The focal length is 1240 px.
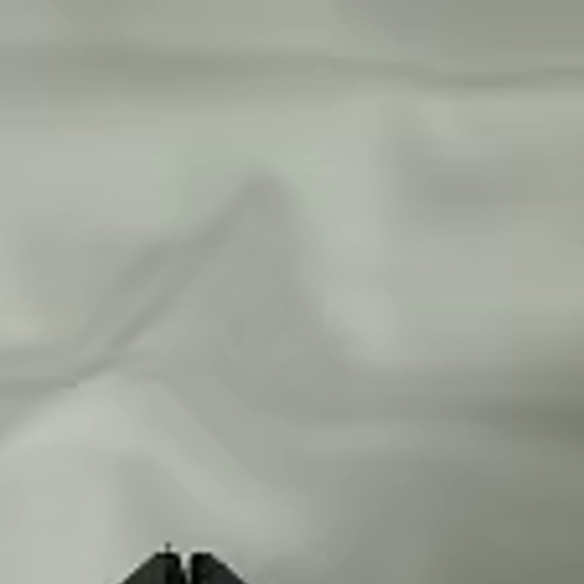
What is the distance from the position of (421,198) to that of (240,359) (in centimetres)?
6.3

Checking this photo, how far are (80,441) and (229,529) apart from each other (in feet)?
0.156

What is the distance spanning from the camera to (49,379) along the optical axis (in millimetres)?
254

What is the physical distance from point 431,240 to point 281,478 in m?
0.070

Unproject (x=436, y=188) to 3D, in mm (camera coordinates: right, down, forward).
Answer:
(35, -25, 311)

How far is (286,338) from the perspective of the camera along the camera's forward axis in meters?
0.289

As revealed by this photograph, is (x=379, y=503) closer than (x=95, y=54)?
No

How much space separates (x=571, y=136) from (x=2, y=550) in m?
0.181

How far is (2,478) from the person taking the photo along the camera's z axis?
0.251 m

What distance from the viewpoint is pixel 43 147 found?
24.6 cm

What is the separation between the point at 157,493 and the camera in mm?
275

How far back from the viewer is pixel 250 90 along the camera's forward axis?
275 millimetres

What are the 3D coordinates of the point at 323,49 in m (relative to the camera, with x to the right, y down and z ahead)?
(0.007, -0.054, 0.285)

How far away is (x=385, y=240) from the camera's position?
304mm

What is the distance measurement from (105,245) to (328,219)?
0.192ft

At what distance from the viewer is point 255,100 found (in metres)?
0.276

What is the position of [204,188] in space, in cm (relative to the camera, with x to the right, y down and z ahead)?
(-1.9, -2.2, 27.0)

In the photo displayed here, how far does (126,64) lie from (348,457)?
0.367ft

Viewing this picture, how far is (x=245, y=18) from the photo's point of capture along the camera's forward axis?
0.891 feet
